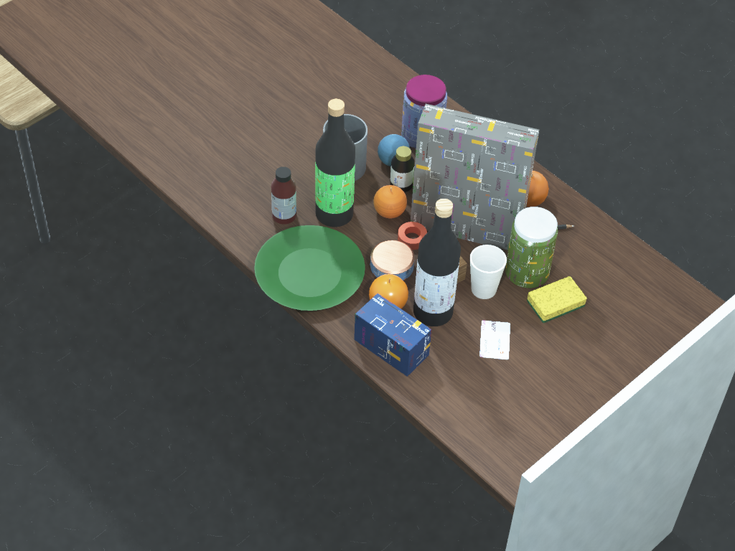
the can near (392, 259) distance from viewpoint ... 2.8 m.
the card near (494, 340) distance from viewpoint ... 2.7 m.
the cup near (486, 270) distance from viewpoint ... 2.8 m.
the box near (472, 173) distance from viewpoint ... 2.7 m.
